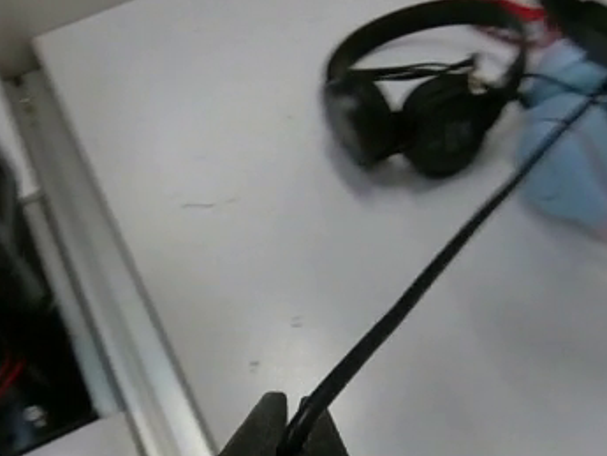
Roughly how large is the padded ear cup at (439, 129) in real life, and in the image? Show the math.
Physical size ~ 6.9 cm
Opposite edges: (418, 170), (467, 80)
Size in the image = sqrt((467 - 418)**2 + (170 - 80)**2) = 102 px
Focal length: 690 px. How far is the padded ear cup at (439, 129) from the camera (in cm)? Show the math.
Distance = focal length * physical size / size in the image = 690 * 6.9 / 102 = 46.7 cm
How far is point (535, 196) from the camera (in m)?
0.47
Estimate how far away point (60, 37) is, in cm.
62.2
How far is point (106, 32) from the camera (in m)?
0.62
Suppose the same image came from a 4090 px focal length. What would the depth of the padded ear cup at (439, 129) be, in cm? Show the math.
Distance = focal length * physical size / size in the image = 4090 * 6.9 / 102 = 276.7 cm
